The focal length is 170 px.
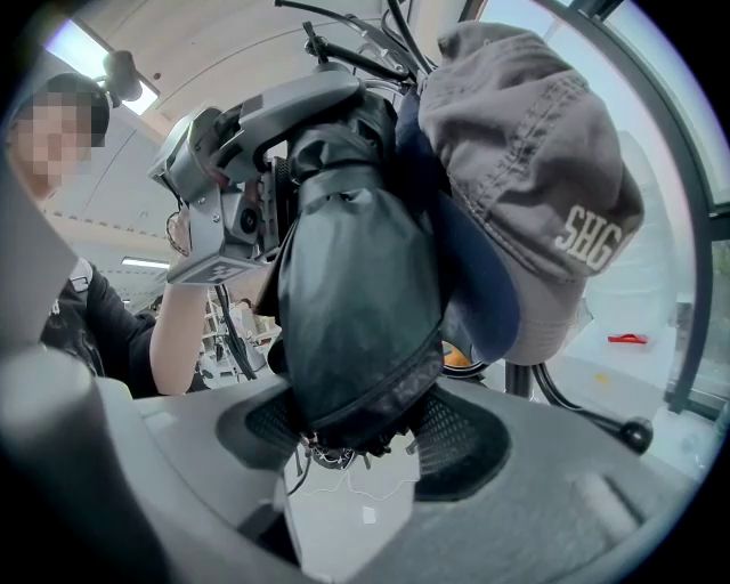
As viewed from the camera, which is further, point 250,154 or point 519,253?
point 250,154

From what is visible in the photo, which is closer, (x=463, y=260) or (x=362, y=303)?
(x=362, y=303)

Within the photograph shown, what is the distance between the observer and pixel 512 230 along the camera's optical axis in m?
0.071

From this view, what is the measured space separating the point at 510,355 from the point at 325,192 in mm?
166

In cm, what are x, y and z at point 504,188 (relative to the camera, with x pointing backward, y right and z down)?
(-6.4, 7.0, -5.0)

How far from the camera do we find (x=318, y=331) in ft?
0.252

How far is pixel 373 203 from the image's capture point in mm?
83

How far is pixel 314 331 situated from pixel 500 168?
0.121 meters

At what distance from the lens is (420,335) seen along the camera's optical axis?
7.6 cm

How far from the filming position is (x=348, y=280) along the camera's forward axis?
0.077 m

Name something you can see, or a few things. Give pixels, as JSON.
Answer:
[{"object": "grey cap", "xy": [536, 171]}]

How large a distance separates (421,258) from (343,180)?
0.067m

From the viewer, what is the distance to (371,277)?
76mm

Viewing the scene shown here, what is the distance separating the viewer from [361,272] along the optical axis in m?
0.077

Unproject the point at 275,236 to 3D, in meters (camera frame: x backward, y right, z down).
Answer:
(-0.155, -0.087, -0.052)

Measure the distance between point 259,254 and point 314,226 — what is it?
0.334ft

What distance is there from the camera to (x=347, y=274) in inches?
3.03
